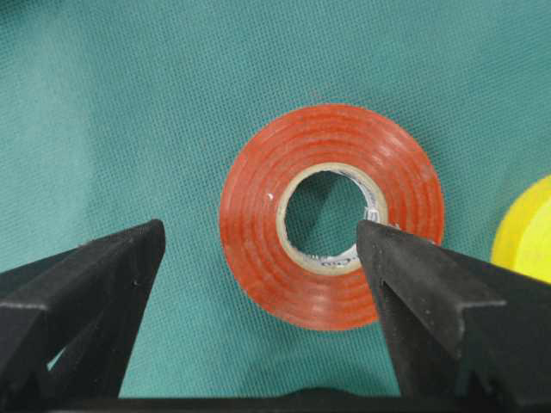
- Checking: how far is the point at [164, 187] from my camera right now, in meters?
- That's 0.199 m.
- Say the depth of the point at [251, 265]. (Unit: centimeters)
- Somewhere near 18.6 cm.
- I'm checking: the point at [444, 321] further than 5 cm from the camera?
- Yes
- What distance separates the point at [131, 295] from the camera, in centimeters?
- Approximately 13.2 cm.
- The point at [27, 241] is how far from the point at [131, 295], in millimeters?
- They're about 85 mm apart.
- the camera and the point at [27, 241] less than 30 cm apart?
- Yes
